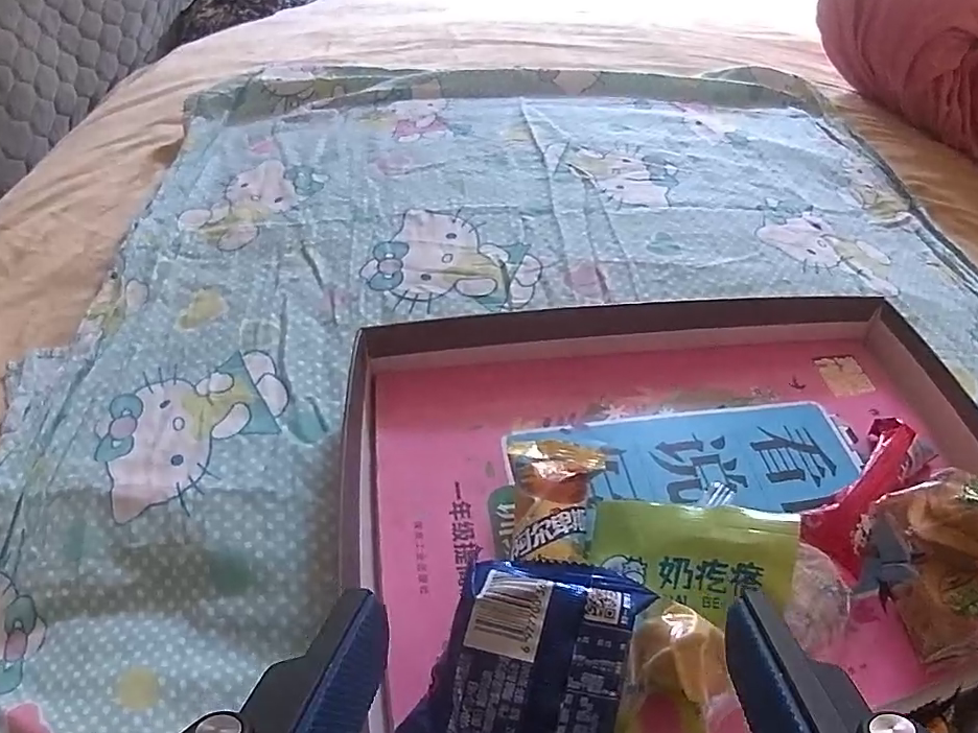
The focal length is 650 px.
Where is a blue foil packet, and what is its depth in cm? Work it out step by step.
Location: (526, 678)
Edge pixels: (443, 652), (622, 689)
Apparent size = √((622 − 443)² + (689 − 652)²) = 183 px
Real size ≈ 5.4 cm
Distance from the camera = focal length × real size ÷ apparent size = 650 × 5.4 ÷ 183 = 19.2 cm
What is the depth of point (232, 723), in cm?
7.2
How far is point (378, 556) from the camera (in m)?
0.24
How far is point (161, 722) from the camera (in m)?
0.18
